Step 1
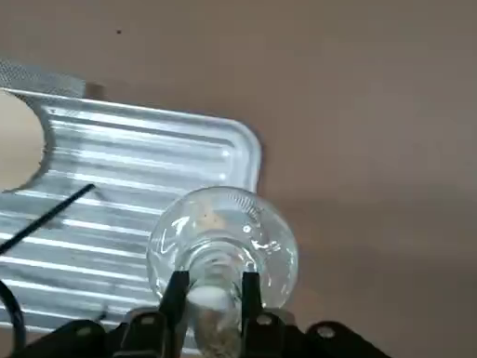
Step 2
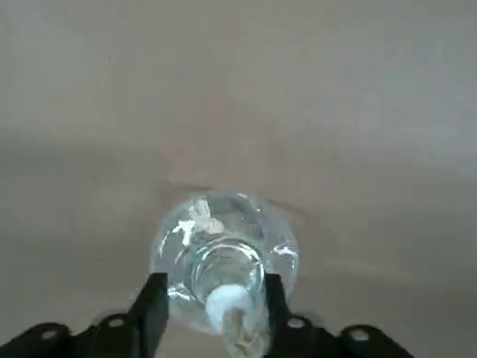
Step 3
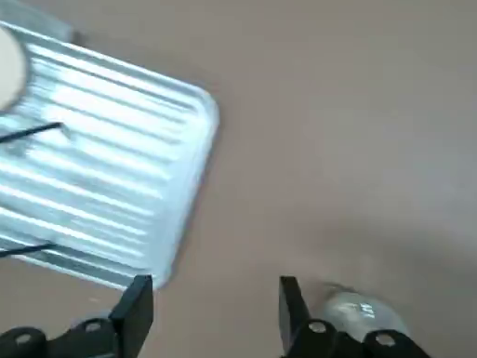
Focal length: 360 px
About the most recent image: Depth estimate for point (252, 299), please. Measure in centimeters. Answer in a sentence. The depth of point (252, 299) is 35.4cm.
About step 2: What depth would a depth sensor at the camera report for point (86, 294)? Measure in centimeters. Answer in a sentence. Seen from the camera, point (86, 294) lies at a depth of 23.0cm.
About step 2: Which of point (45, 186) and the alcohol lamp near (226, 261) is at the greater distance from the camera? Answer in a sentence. Between point (45, 186) and the alcohol lamp near (226, 261), the object deeper in the scene is point (45, 186).
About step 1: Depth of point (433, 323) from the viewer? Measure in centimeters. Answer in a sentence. In camera coordinates, point (433, 323) has a depth of 31.6cm.
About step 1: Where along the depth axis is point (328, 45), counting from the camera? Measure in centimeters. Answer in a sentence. Point (328, 45) is at a depth of 29.2cm.
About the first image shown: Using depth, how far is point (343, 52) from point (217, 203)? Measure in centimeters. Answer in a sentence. The straight-line distance between point (343, 52) and point (217, 203) is 17.9cm.
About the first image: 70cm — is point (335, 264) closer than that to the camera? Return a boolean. true
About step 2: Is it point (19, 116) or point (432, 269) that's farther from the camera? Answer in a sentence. Of point (19, 116) and point (432, 269), the one farther from the camera is point (432, 269).
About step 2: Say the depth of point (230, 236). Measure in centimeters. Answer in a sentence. Seen from the camera, point (230, 236) lies at a depth of 19.1cm.
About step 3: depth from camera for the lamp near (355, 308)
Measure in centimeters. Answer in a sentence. The photo places the lamp near (355, 308) at a depth of 34.5cm.
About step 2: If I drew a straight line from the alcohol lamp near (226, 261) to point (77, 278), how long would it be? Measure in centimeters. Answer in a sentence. The alcohol lamp near (226, 261) and point (77, 278) sit about 11.9cm from each other.
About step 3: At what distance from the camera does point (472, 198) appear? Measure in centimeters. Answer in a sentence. Point (472, 198) lies at roughly 35.4cm from the camera.
